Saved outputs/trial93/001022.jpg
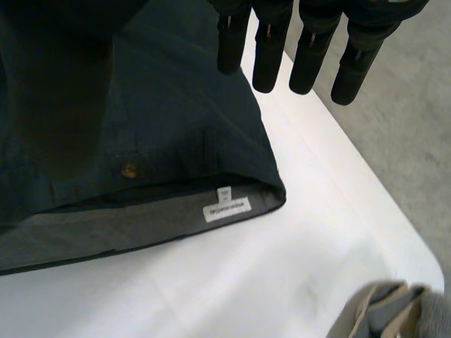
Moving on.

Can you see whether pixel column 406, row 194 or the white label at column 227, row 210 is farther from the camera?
I'd go with pixel column 406, row 194.
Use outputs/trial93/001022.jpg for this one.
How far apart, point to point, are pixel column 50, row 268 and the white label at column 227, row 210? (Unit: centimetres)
They're about 17.8 cm apart.
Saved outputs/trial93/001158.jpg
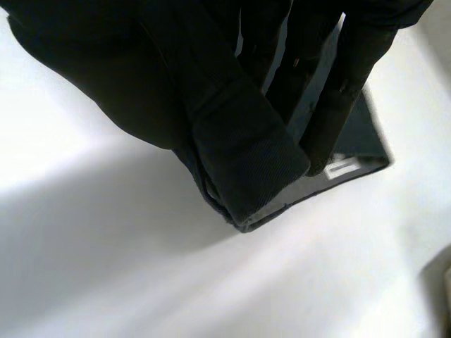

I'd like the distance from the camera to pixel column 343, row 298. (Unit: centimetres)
28.1 cm, roughly.
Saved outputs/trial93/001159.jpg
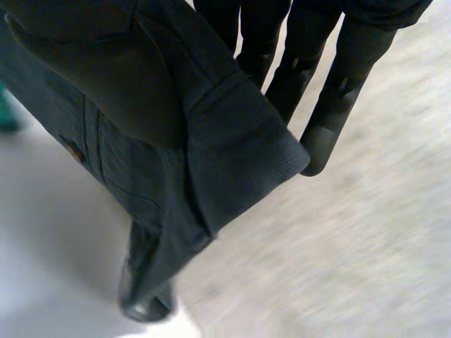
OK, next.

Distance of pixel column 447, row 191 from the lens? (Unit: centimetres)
Close to 46.5 cm.
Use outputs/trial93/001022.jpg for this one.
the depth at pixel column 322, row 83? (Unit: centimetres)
It's 63.3 cm away.
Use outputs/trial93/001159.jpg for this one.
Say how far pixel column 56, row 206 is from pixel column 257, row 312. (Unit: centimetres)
That's roughly 37.6 cm.
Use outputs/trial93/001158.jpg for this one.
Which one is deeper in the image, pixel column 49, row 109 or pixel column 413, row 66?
That would be pixel column 413, row 66.
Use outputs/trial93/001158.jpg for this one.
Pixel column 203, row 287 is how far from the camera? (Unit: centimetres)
Maybe 22.6 cm.
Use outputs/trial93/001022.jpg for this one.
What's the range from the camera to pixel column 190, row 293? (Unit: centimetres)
Estimated at 26.2 cm.
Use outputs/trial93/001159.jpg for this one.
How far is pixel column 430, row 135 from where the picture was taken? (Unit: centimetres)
It's roughly 48.6 cm from the lens.
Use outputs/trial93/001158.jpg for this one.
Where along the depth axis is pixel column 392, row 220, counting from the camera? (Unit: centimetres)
Looks like 35.1 cm.
